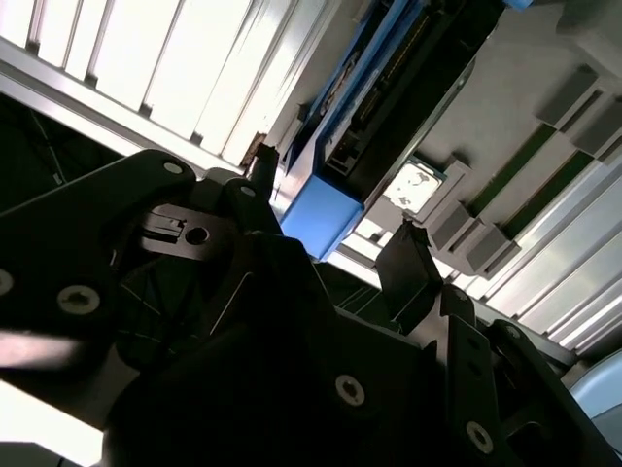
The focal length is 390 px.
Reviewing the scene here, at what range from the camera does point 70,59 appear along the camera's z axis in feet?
0.840

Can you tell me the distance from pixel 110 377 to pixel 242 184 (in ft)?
0.211

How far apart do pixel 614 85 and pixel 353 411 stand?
0.288m

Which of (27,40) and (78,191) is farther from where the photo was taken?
(27,40)

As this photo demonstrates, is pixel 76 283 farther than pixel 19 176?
No

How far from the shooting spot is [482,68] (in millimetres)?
245

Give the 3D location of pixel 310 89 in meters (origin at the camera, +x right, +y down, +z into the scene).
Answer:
(0.001, -0.095, 0.257)

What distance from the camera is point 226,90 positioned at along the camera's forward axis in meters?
0.264

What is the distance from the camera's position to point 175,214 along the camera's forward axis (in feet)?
0.310

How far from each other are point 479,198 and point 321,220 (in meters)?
0.199

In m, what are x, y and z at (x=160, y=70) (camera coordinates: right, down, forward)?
(-0.101, -0.109, 0.259)

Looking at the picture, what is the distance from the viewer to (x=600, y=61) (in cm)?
12.0

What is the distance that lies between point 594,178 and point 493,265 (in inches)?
3.89

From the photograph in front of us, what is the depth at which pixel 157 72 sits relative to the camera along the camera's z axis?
10.20 inches

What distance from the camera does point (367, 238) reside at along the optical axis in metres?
0.319

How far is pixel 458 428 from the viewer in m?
0.067

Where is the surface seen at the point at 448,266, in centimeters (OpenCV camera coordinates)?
(11.8, 2.9, 32.5)

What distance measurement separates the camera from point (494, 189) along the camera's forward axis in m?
0.282

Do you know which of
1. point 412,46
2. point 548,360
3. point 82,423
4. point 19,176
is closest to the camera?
point 82,423

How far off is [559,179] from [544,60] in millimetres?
83

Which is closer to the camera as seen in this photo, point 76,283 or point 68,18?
point 76,283

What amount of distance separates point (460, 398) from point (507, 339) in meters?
0.046

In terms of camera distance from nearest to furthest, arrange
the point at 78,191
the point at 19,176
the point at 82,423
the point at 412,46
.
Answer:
the point at 82,423, the point at 78,191, the point at 412,46, the point at 19,176
